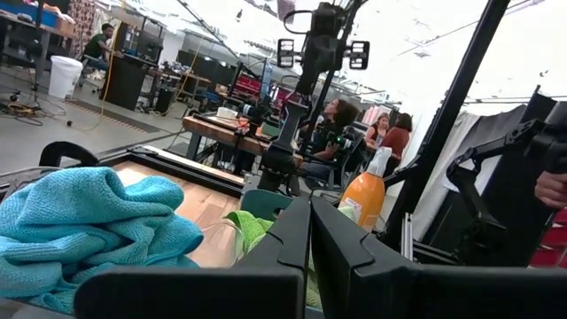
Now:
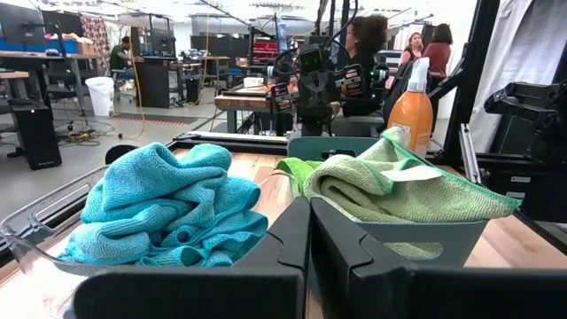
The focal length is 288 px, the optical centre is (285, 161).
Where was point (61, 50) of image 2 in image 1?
[36, 18]
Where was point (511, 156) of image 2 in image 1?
[441, 252]
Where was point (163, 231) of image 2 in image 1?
[81, 263]
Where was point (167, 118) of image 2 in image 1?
[128, 120]
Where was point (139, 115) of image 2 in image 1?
[98, 108]
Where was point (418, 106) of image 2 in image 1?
[373, 189]
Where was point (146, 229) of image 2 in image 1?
[62, 259]
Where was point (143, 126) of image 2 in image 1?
[99, 120]
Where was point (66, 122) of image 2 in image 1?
[11, 91]
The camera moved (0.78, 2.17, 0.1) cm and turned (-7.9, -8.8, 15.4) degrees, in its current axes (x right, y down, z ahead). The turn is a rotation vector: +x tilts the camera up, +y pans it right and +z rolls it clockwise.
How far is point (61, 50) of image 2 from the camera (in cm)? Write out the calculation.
Match in image 1: (36, 18)
Lens distortion: small
With the camera's turn undone = (36, 18) rotated by (7.9, 8.8, -15.4) degrees = (62, 50)
Parallax in x = 62 - 61 = 1 px, too small to triangulate
Depth by eye ≈ 365.8 cm
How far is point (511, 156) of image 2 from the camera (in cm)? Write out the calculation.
Match in image 1: (441, 252)
Lens distortion: small
With the camera's turn undone = (441, 252) rotated by (7.9, 8.8, -15.4) degrees = (514, 164)
Parallax in y = 164 - 156 = 8 px, too small to triangulate
Depth by eye ≈ 74.9 cm
